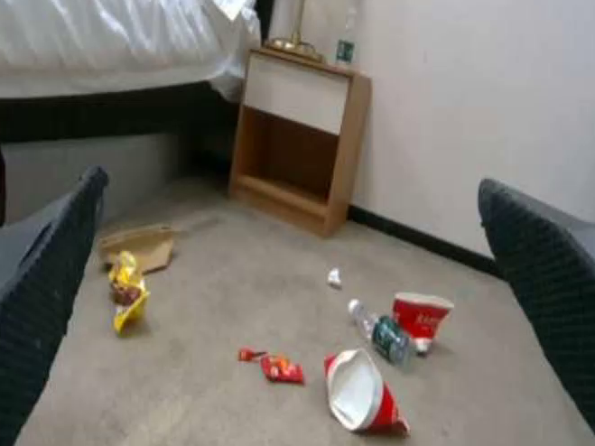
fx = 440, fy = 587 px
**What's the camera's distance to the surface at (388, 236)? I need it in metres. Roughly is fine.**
about 1.7 m

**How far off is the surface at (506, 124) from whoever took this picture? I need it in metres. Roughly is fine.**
about 1.5 m

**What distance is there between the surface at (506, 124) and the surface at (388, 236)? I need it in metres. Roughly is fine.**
about 0.5 m

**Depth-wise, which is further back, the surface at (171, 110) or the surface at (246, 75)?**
the surface at (246, 75)

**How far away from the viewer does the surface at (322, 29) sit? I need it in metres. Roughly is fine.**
about 1.6 m

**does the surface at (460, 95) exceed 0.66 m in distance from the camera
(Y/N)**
Y

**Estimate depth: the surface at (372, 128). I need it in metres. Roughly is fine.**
about 1.6 m

